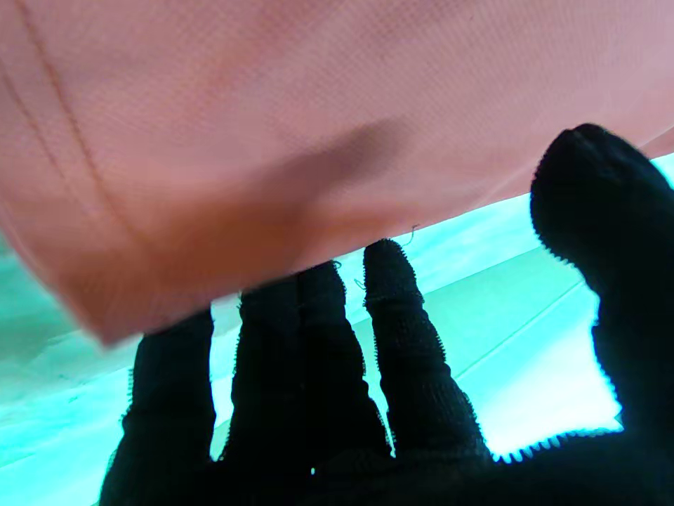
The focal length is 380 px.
Give the depth of pixel (27, 426) relative to the camera. Use centimetres. No need to be exact. 18 cm
Tell me how far into the scene pixel (484, 284) sits, measured from the camera. Use centimetres. No need to be exact. 33 cm
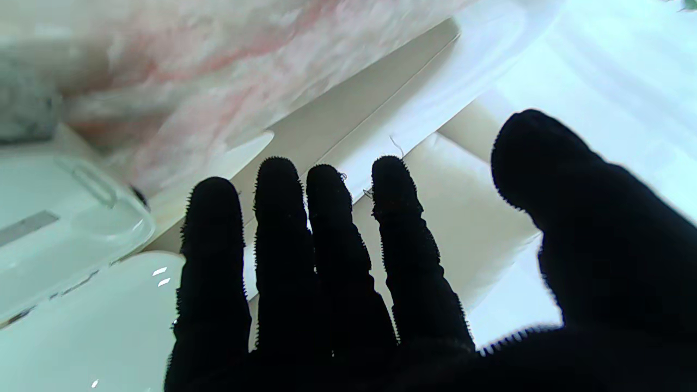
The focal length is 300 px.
Give the depth of pixel (74, 81) relative to the camera. Use centimetres. No need to be exact. 20 cm
Tell me how far into the scene pixel (115, 367) sits, measured from the camera. Use centimetres. No need to be exact. 29 cm
